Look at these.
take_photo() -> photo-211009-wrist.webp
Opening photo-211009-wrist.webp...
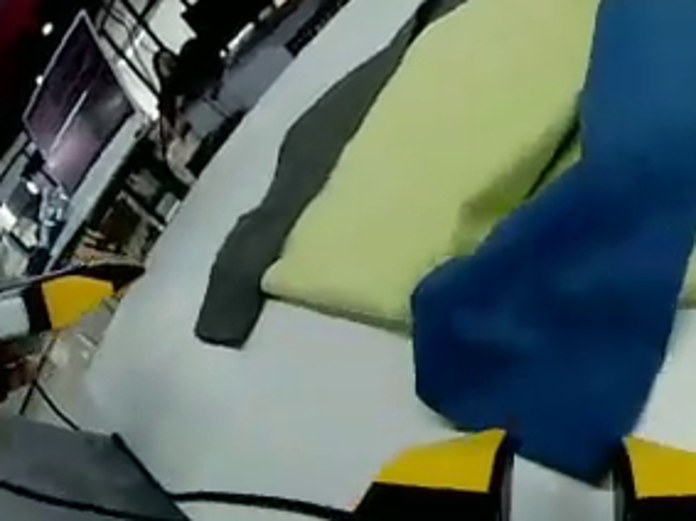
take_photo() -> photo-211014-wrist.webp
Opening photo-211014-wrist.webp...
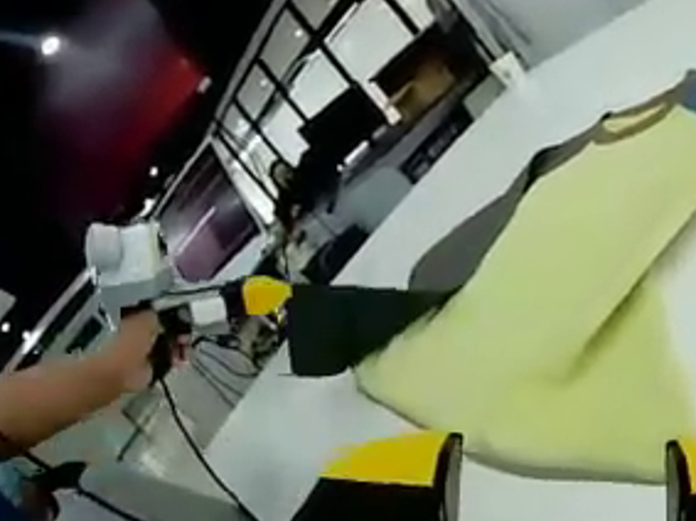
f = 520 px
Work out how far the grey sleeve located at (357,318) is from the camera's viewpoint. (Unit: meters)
0.488 m
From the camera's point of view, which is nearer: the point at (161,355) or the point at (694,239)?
the point at (694,239)
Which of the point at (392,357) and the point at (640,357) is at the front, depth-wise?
the point at (640,357)
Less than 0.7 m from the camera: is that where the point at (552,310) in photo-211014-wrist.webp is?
yes
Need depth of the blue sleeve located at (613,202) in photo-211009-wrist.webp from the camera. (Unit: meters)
0.139 m
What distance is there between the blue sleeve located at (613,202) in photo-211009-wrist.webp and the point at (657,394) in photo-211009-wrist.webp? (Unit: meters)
0.059 m
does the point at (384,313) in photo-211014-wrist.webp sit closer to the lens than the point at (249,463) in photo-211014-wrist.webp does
yes
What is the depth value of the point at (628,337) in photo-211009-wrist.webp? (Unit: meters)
0.125 m
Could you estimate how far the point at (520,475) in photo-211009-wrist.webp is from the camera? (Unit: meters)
0.133 m
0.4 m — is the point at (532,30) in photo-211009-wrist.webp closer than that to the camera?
yes
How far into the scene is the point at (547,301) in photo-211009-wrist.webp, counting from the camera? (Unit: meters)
0.146 m
